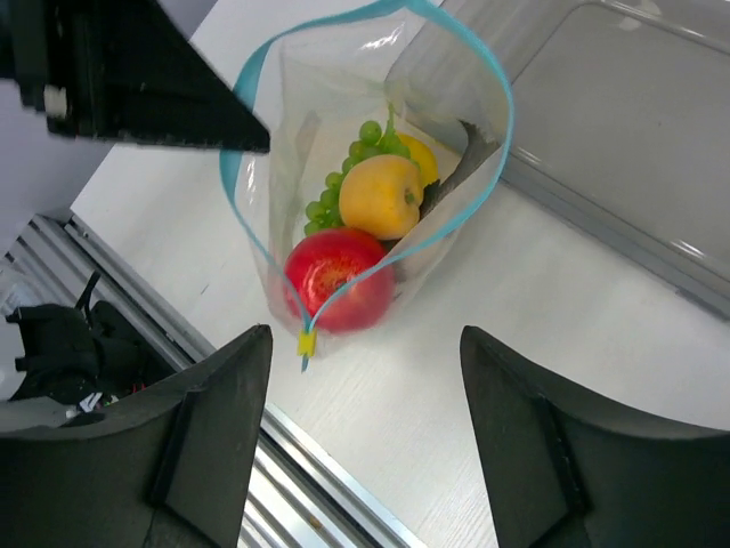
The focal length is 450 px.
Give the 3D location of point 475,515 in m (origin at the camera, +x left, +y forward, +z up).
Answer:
(-0.093, 0.389, -0.207)

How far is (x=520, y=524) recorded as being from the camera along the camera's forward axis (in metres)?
0.092

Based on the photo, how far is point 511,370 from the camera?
4.02 inches

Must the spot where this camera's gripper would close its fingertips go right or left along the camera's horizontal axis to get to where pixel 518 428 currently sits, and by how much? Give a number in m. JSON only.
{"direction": "right", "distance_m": 0.033}

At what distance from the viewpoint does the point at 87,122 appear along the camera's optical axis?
0.184 meters

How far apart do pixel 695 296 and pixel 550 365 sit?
0.133 meters

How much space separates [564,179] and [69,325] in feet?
1.655

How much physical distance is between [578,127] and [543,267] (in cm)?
14.6

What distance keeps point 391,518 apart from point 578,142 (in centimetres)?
40.0

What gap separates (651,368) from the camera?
1.221 feet

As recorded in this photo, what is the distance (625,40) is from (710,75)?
0.275 ft

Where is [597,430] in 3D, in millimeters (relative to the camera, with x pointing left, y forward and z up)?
(-33, 64, -22)

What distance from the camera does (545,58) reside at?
462 millimetres

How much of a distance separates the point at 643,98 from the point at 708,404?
28.2 cm

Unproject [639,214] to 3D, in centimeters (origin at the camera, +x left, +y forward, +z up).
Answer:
(-24.5, 40.1, 5.9)

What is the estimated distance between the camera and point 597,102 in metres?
0.435

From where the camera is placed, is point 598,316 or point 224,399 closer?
point 224,399

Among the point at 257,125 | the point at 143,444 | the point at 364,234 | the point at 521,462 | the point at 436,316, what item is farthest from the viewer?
the point at 436,316

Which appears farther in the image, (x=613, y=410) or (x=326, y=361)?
(x=326, y=361)

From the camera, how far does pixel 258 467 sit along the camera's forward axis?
1.509 feet

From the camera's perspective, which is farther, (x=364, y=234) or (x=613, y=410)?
(x=364, y=234)

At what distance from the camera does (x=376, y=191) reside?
316mm

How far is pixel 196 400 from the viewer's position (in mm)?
86

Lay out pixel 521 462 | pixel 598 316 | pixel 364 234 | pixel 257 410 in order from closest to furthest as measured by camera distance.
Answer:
pixel 521 462 < pixel 257 410 < pixel 364 234 < pixel 598 316

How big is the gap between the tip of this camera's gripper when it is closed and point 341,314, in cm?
12.4

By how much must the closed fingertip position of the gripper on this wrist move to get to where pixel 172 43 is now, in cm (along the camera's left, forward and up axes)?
(8.9, 5.5, 12.8)

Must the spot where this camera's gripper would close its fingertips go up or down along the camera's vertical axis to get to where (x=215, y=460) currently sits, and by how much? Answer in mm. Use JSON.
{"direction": "down", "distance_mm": 20}
